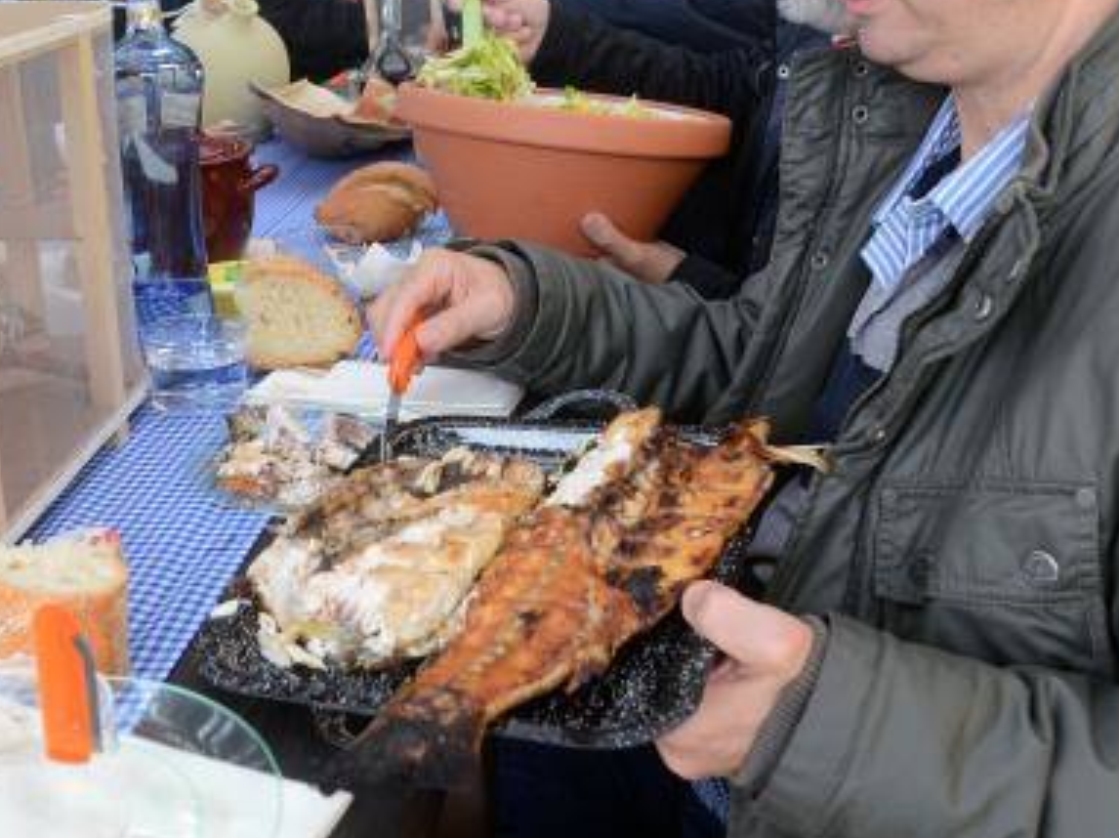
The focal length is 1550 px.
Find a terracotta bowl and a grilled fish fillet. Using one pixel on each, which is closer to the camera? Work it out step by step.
Terracotta bowl: pixel (558, 162), depth ≈ 145.3 cm
Grilled fish fillet: pixel (572, 590), depth ≈ 85.2 cm
Comparison: 85.2 < 145.3
Answer: grilled fish fillet
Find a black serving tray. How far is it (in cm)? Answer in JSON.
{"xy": [555, 716], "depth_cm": 81.0}
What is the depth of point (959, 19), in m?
0.990
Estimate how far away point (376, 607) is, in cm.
85.9
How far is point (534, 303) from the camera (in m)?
1.230
